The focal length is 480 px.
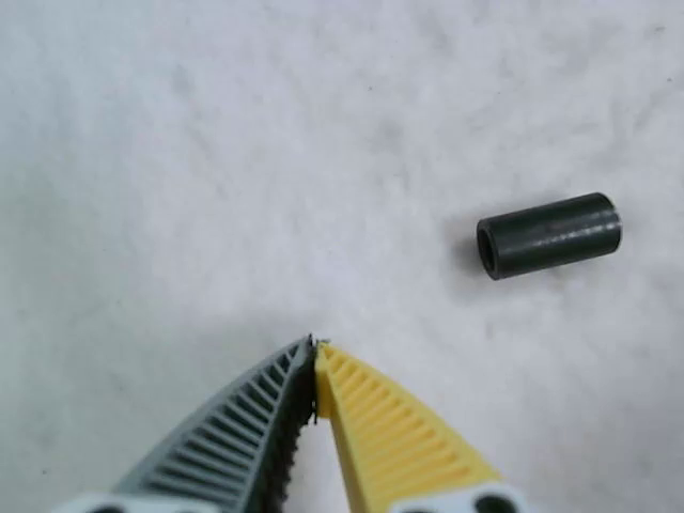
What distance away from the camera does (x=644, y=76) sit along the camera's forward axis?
0.152 metres

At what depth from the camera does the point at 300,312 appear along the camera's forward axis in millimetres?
146

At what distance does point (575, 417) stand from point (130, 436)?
127mm

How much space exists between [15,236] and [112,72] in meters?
0.064

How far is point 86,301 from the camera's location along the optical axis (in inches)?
5.98

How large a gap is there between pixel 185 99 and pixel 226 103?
0.046 ft

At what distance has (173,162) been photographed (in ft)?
0.521

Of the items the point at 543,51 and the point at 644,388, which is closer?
the point at 644,388

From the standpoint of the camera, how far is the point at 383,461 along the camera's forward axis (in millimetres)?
86

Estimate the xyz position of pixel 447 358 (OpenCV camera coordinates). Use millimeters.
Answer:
(30, 29, 140)

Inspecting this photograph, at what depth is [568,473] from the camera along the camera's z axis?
13.1 cm

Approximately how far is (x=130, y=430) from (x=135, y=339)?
0.087 feet

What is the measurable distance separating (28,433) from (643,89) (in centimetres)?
21.6

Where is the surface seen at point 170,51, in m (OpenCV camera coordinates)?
(-0.060, -0.071, 0.167)

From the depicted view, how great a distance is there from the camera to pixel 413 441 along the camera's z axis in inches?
3.55

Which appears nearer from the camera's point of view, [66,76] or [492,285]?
[492,285]

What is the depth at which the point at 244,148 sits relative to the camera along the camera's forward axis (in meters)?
0.158

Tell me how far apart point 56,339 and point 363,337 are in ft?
0.313

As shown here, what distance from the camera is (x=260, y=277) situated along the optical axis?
14.9cm

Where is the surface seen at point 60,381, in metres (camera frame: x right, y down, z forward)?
(-0.086, 0.038, 0.147)
